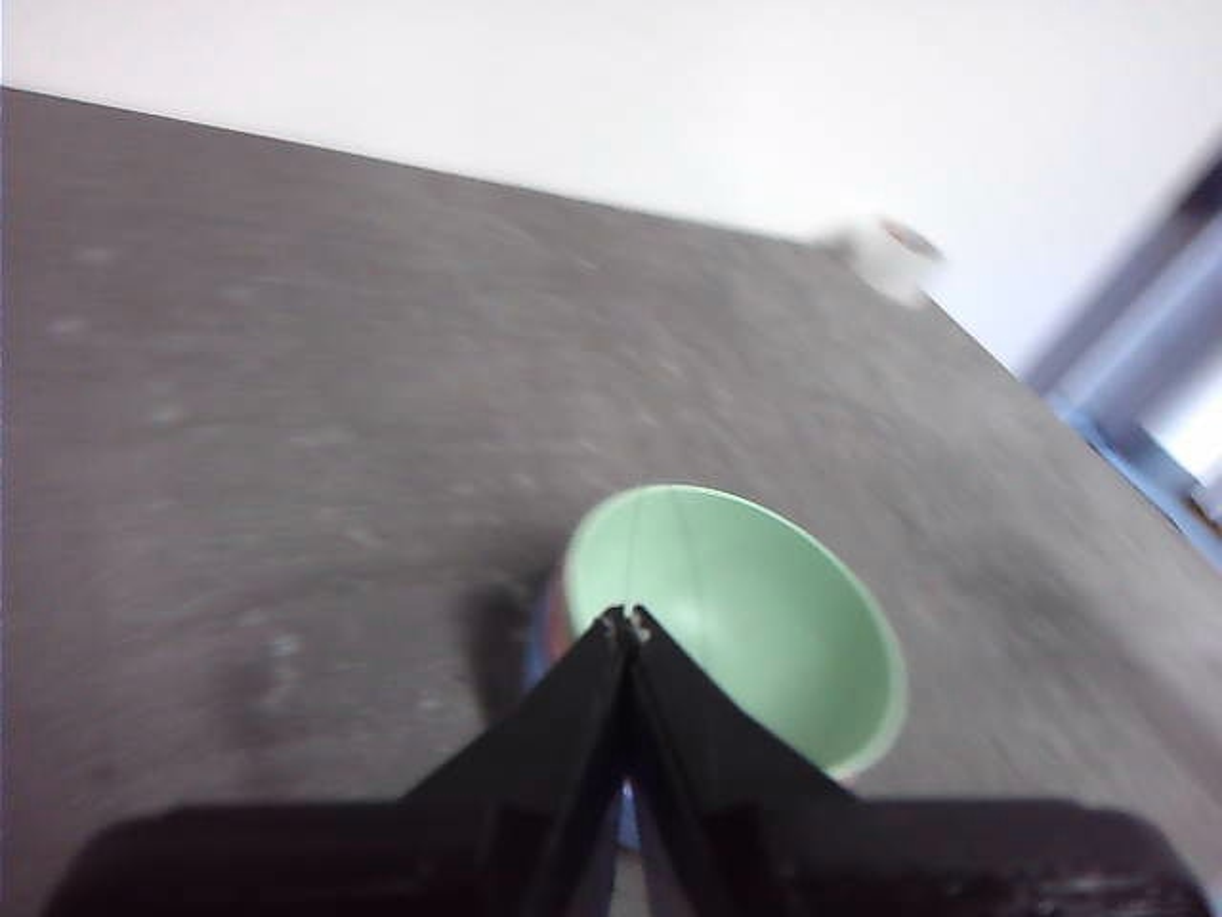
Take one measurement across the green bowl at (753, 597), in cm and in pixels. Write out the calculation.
Real size ≈ 15.4 cm
Opposite edges: (580, 523), (905, 700)
Size in the image = √((905 - 580)² + (700 - 523)²) = 370 px
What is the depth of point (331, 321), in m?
0.581
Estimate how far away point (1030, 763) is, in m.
0.551
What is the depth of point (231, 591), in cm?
40.2
